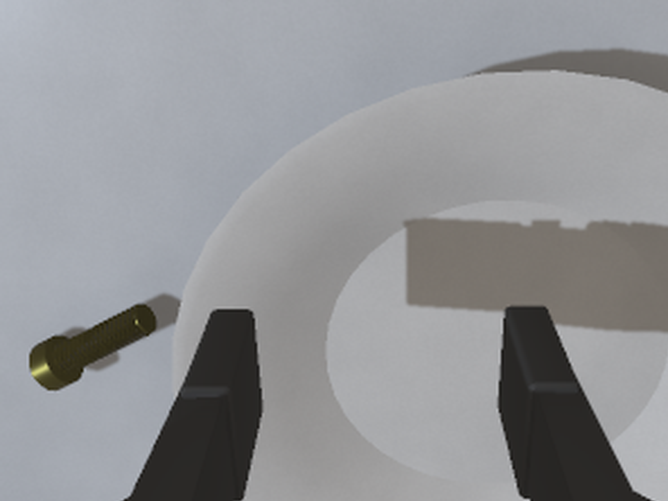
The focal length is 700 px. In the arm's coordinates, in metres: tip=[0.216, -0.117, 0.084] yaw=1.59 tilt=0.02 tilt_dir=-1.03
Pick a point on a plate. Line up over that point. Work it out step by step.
Plate: at (418, 292)
Spot straight below the gripper: (381, 252)
Offset right in the picture ≈ 0.009 m
Offset up in the picture ≈ -0.010 m
Picture right, in the arm's axes = (cos(yaw), sin(yaw)) = (cos(1.59), sin(1.59)) = (-0.019, 1.000)
Picture up, in the arm's axes = (-sin(yaw), cos(yaw)) = (-1.000, -0.019)
Move = offset right * picture right + offset up * picture up = 0.009 * (-0.019, 1.000) + (-0.010) * (-1.000, -0.019) = (0.010, 0.009) m
Target = tip + move = (0.216, -0.117) + (0.010, 0.009) = (0.226, -0.108) m
Distance to move = sqrt(0.010^2 + 0.009^2) = 0.013 m
Lined up before moving (within 0.02 m)? 0.013 < 0.02, so yes
